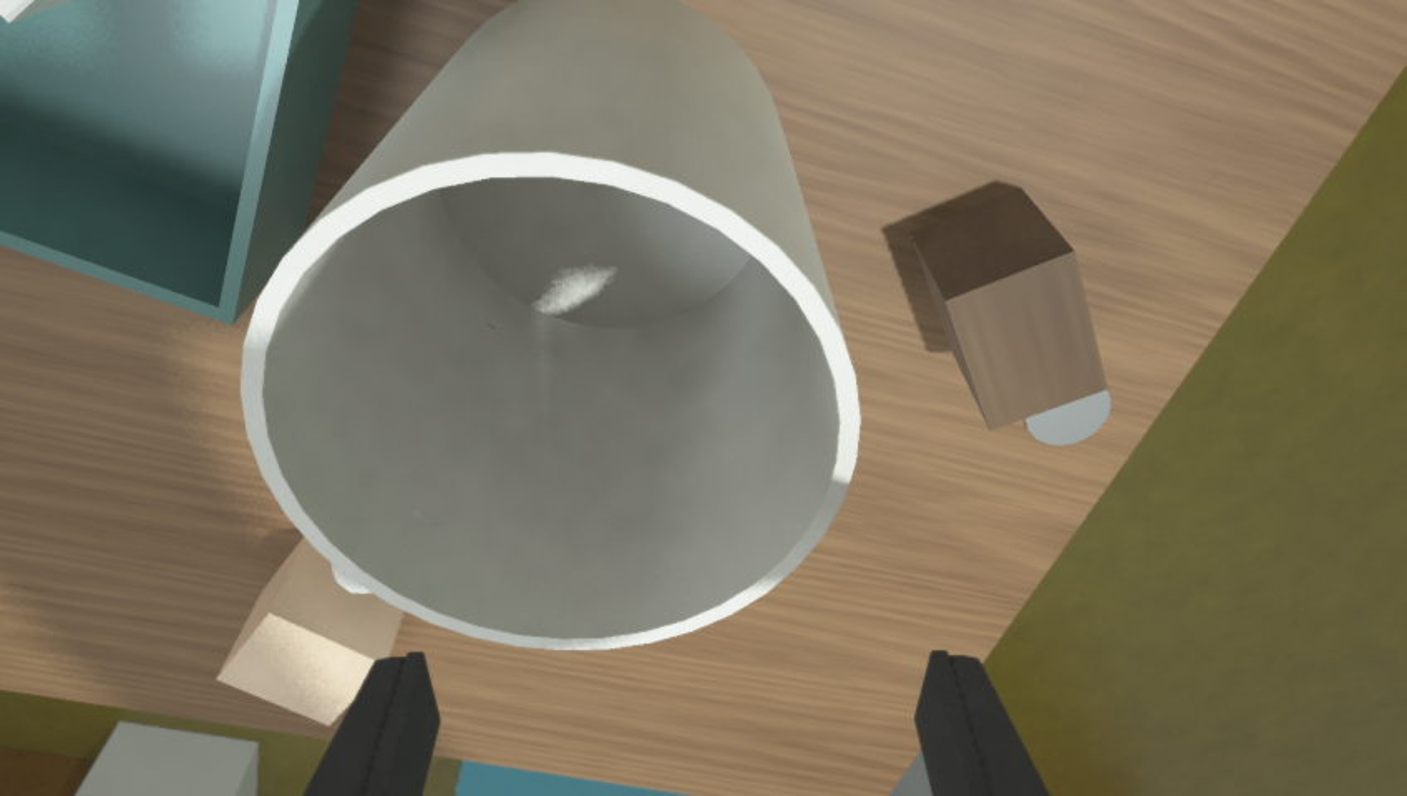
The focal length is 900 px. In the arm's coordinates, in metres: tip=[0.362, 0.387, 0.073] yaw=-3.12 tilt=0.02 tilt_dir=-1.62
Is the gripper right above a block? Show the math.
Block: pixel (1011, 307)
Where the gripper would land: (680, 246)
Error right in the image ≈ 0.078 m
Error up in the image ≈ 0.001 m
Image right, in the arm's axes = (cos(yaw), sin(yaw)) = (cos(-3.12), sin(-3.12)) = (-1.000, -0.022)
Image up, in the arm's axes = (-sin(yaw), cos(yaw)) = (0.022, -1.000)
Move = error right × image right + error up × image up = 0.078 × (-1.000, -0.022) + 0.001 × (0.022, -1.000) = (-0.078, -0.003) m
New position = tip + move = (0.362, 0.387) + (-0.078, -0.003) = (0.284, 0.384) m
Length of the move = √((-0.078)² + (-0.003)²) = 0.078 m
Lined up (within 0.02 m)? 0.078 ≥ 0.02, so no
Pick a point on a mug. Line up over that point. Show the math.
Mug: pixel (563, 342)
Where the gripper would land: (680, 246)
Error right in the image ≈ -0.031 m
Error up in the image ≈ -0.022 m
Image right, in the arm's axes = (cos(yaw), sin(yaw)) = (cos(-3.12), sin(-3.12)) = (-1.000, -0.022)
Image up, in the arm's axes = (-sin(yaw), cos(yaw)) = (0.022, -1.000)
Move = error right × image right + error up × image up = -0.031 × (-1.000, -0.022) + (-0.022) × (0.022, -1.000) = (0.031, 0.023) m
New position = tip + move = (0.362, 0.387) + (0.031, 0.023) = (0.393, 0.410) m
Length of the move = √(0.031² + 0.023²) = 0.039 m
Lined up before moving (within 0.02 m)? 0.039 ≥ 0.02, so no
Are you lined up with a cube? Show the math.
Cube: pixel (311, 639)
Where the gripper would land: (680, 246)
Error right in the image ≈ -0.110 m
Error up in the image ≈ -0.113 m
Image right, in the arm's axes = (cos(yaw), sin(yaw)) = (cos(-3.12), sin(-3.12)) = (-1.000, -0.022)
Image up, in the arm's axes = (-sin(yaw), cos(yaw)) = (0.022, -1.000)
Move = error right × image right + error up × image up = -0.110 × (-1.000, -0.022) + (-0.113) × (0.022, -1.000) = (0.108, 0.115) m
New position = tip + move = (0.362, 0.387) + (0.108, 0.115) = (0.470, 0.502) m
Length of the move = √(0.108² + 0.115²) = 0.158 m
Lined up (within 0.02 m)? 0.158 ≥ 0.02, so no
